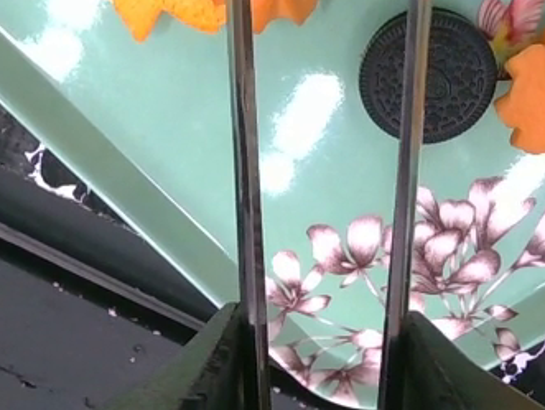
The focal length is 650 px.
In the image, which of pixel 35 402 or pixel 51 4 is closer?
pixel 51 4

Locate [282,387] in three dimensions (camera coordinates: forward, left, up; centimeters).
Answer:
(31.1, -0.5, -8.9)

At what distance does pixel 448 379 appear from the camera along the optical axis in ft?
0.310

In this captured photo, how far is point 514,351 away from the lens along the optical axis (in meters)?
0.259

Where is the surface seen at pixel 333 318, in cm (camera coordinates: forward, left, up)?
(28.3, -2.7, -5.0)

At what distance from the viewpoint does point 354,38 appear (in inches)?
8.84

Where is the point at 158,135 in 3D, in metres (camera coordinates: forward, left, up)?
(0.254, 0.043, 0.026)

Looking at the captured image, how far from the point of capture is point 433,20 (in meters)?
0.210

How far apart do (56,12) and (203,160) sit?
0.239ft

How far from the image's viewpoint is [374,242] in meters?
0.262

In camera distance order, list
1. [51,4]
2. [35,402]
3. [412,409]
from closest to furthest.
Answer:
[412,409] → [51,4] → [35,402]

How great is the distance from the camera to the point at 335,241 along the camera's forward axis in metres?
0.264

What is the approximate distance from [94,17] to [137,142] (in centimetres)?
4.8

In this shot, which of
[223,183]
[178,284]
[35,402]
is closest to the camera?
[223,183]

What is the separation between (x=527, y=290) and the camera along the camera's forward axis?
0.862ft

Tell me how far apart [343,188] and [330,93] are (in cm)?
3.9

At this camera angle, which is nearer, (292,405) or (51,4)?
(51,4)

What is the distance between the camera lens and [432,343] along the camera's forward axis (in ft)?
0.371

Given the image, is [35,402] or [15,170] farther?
[35,402]

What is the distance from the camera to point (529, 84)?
204mm

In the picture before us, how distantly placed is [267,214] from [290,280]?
3.3cm

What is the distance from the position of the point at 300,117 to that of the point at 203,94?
1.44 inches

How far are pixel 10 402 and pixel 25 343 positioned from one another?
4.1cm
